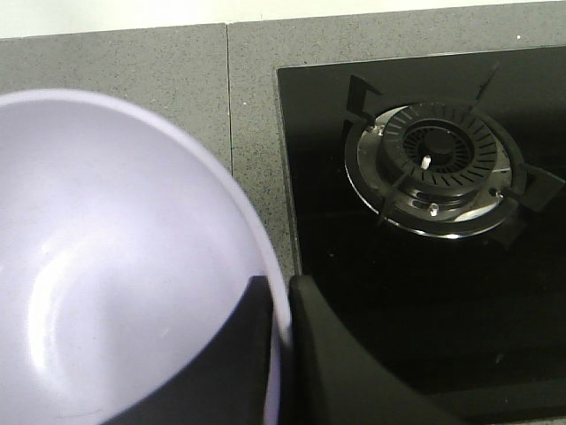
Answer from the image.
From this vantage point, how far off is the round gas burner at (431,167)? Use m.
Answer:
That's 0.426 m.
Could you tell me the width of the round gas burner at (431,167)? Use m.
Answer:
Around 0.162 m, I'd say.
